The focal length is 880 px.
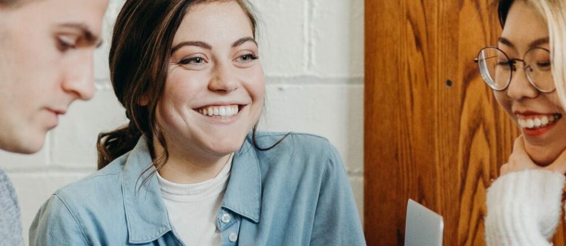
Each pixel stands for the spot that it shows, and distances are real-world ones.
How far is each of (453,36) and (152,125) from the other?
0.55m

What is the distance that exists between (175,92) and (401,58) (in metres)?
0.44

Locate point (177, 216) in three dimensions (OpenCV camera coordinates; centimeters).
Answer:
(-16, 14, 136)

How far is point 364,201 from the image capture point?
1579 mm

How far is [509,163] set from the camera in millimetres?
1275

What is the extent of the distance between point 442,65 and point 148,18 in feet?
1.76

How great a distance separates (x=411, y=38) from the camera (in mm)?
1539

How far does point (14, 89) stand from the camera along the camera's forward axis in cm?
84

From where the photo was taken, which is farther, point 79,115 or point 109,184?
point 79,115

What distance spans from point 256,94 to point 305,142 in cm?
14

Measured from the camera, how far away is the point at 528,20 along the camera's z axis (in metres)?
1.17

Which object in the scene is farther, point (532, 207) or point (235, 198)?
point (235, 198)

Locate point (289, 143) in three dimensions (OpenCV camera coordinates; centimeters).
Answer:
(1, 3, 144)

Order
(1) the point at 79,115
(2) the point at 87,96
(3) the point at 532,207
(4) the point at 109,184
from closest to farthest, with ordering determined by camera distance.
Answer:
(2) the point at 87,96 → (3) the point at 532,207 → (4) the point at 109,184 → (1) the point at 79,115

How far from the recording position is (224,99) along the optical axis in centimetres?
130

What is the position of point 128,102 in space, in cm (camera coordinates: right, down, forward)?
(-24, -3, 135)

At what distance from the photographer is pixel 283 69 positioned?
1.59 m

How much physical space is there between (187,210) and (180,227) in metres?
0.03

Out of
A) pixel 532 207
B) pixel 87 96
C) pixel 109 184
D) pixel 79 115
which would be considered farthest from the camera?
pixel 79 115

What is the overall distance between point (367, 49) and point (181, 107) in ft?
1.31

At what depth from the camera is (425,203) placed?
1.56 m

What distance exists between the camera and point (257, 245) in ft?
4.43

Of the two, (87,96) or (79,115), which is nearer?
(87,96)
